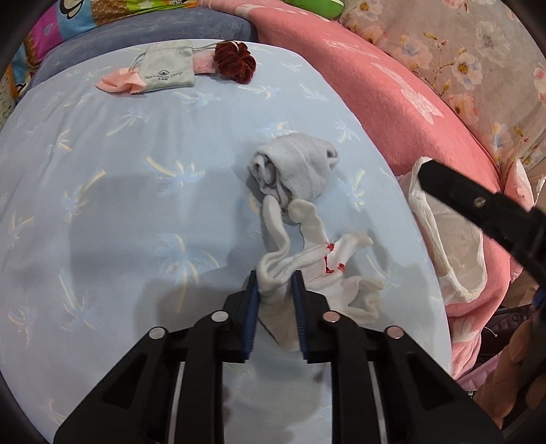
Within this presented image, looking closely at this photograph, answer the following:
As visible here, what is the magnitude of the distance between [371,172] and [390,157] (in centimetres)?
22.9

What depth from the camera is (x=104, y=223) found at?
0.372 ft

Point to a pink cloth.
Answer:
[117,81]

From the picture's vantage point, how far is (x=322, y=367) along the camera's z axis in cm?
12.2

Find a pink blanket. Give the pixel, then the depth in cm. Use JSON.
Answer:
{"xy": [392, 102], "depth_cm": 33.2}

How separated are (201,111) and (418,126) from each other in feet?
1.296

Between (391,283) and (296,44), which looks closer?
(391,283)

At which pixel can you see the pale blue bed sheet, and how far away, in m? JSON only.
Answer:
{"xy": [119, 170], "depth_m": 0.132}

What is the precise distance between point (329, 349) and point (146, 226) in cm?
13.2

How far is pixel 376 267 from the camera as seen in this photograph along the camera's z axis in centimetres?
17.2

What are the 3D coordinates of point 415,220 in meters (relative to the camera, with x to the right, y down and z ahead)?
(0.169, -0.004, 0.220)

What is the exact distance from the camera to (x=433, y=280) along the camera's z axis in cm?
19.2

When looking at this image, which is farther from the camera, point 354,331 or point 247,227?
point 247,227

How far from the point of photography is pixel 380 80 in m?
0.331

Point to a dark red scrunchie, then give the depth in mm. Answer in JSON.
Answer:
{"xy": [235, 61], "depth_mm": 200}

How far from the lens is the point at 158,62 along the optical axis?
173 mm

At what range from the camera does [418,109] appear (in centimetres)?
32.9

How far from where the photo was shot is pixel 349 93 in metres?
0.387

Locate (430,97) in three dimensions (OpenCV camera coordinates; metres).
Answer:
(0.547, -0.452, 0.501)

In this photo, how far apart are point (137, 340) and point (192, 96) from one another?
23.4 cm

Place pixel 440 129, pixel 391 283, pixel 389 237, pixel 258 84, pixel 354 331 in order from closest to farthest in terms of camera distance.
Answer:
pixel 354 331 → pixel 391 283 → pixel 389 237 → pixel 258 84 → pixel 440 129

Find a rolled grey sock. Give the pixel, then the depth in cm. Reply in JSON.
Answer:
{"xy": [297, 167], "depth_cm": 13.5}

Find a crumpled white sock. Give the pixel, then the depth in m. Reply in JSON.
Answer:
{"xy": [307, 259], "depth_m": 0.134}
